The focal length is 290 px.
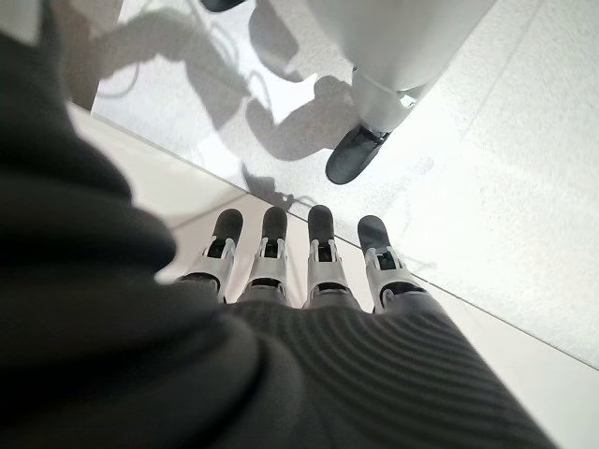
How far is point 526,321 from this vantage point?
1.770 ft

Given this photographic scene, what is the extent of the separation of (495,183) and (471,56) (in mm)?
220

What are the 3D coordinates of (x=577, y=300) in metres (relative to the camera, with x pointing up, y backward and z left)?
(-0.167, -0.532, -0.526)

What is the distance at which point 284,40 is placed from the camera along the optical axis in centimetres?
54.2

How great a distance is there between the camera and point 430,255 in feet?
1.802

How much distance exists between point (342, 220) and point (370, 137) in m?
0.158

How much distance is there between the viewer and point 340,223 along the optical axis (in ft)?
1.836

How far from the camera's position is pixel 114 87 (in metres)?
0.587

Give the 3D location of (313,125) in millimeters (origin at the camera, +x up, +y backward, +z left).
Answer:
(152, -549, -62)

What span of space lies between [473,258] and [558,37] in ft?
1.259

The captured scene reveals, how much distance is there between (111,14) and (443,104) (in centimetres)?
63.8

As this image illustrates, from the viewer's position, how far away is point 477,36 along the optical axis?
1.628 ft

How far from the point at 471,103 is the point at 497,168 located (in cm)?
12.2

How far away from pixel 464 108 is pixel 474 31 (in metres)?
0.122

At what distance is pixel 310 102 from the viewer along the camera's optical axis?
21.48 inches

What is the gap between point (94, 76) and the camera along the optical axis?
0.591 m

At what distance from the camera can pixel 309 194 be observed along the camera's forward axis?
1.836 ft

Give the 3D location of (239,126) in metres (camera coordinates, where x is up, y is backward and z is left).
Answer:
(0.154, -0.565, 0.078)
